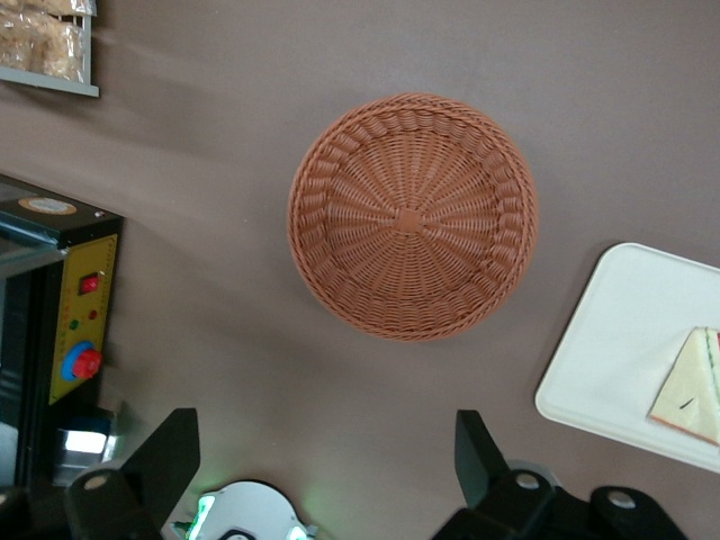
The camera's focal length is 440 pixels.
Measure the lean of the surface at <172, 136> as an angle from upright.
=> 90°
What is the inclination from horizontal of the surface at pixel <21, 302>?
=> 10°
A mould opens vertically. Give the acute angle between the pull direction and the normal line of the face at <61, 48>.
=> 12°
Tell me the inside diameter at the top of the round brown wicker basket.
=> 28 cm
